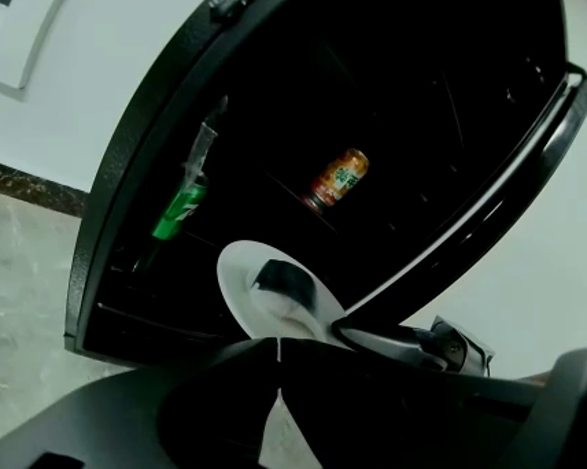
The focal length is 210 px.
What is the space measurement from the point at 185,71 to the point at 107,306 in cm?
35.1

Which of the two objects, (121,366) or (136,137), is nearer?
(136,137)

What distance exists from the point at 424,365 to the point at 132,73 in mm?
594

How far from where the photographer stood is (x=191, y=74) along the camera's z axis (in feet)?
0.300

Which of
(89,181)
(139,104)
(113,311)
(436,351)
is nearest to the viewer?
(139,104)

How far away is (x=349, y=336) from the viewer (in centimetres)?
16.9

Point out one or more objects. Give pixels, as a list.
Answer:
- plate [250,305]

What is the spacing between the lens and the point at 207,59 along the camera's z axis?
0.089 meters

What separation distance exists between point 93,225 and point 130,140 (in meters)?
0.079

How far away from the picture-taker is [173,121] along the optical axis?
104mm

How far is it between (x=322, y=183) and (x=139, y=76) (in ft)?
1.318

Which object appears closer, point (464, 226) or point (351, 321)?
point (351, 321)

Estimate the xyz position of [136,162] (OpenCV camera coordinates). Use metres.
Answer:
(-0.100, -0.048, 0.109)

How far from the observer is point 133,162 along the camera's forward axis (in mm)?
109

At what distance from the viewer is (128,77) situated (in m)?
0.262

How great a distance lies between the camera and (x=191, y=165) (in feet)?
0.557

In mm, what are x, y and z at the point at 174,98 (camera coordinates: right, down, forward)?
(-66, -80, 96)

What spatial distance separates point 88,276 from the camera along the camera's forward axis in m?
0.145
